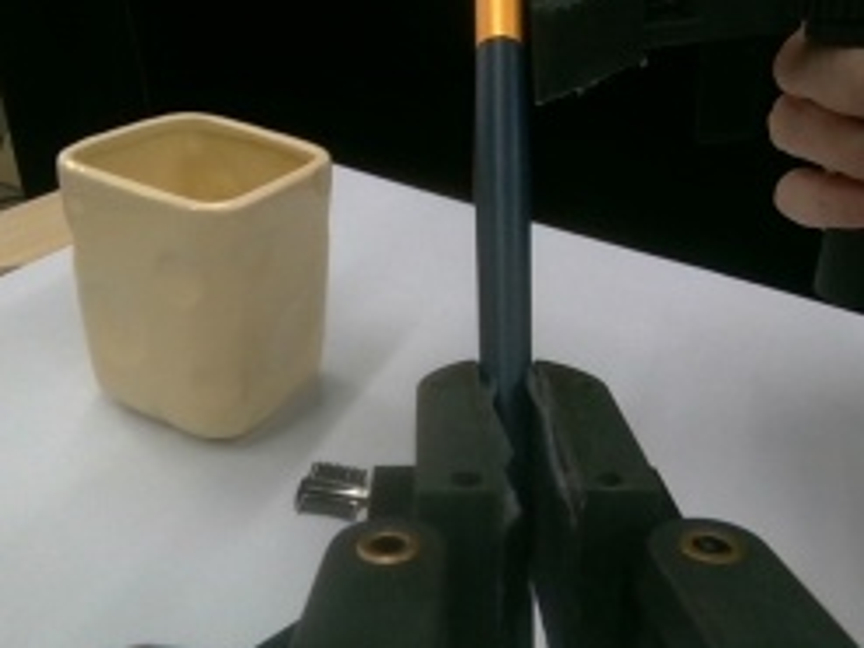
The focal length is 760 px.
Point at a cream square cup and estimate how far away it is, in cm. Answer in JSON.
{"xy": [194, 281], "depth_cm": 27.3}
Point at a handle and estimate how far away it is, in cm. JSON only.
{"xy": [858, 260], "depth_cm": 23.9}
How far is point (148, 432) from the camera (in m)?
0.325
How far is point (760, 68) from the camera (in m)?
0.206
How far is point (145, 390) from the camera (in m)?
0.313
